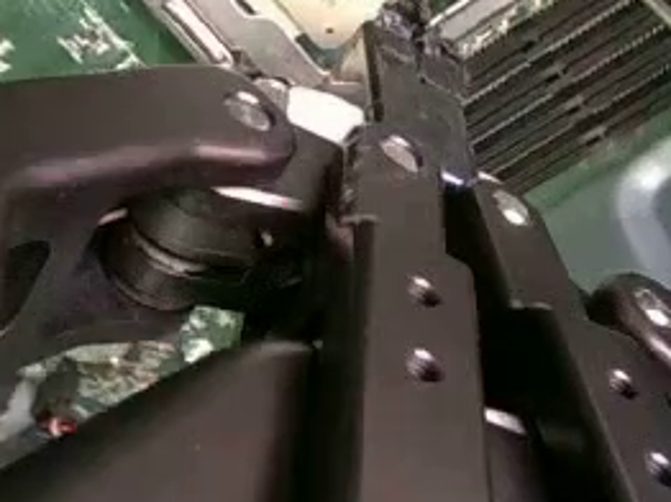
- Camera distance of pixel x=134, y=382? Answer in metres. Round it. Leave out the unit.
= 0.28
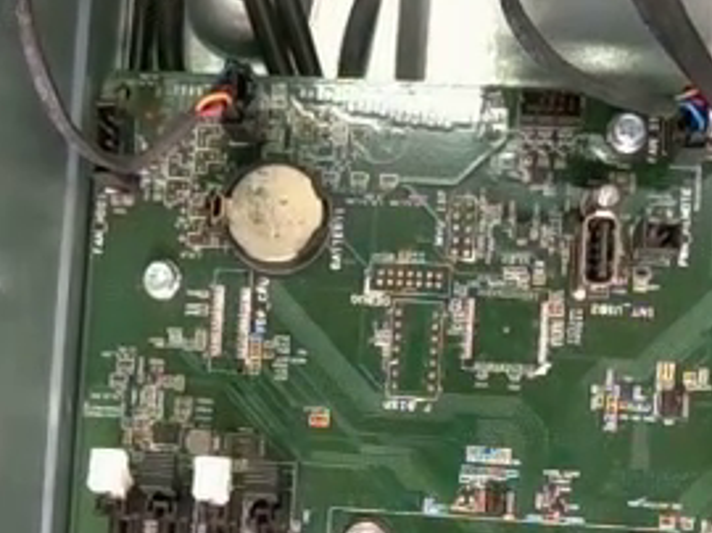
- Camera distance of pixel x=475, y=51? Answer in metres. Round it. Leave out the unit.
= 0.24
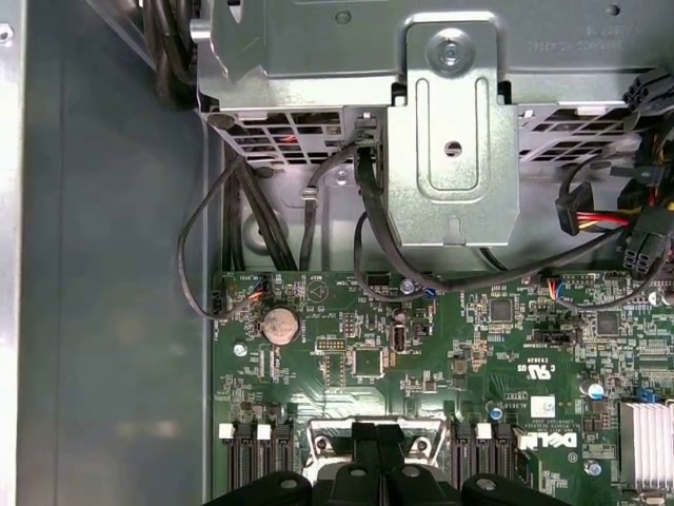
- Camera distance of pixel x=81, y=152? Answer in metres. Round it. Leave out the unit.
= 0.13
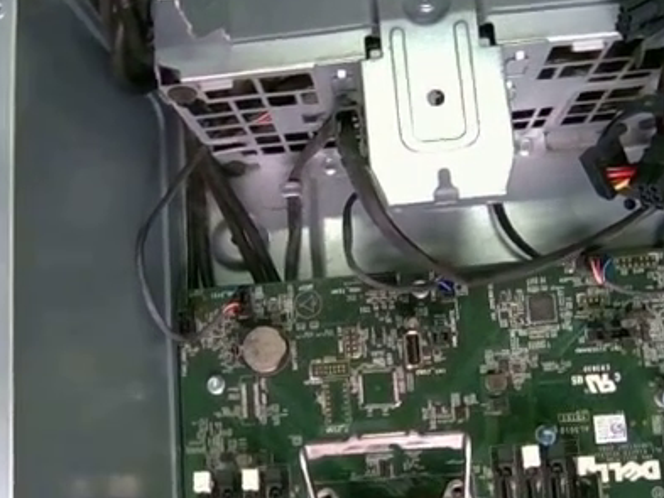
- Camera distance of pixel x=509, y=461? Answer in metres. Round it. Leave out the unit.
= 0.26
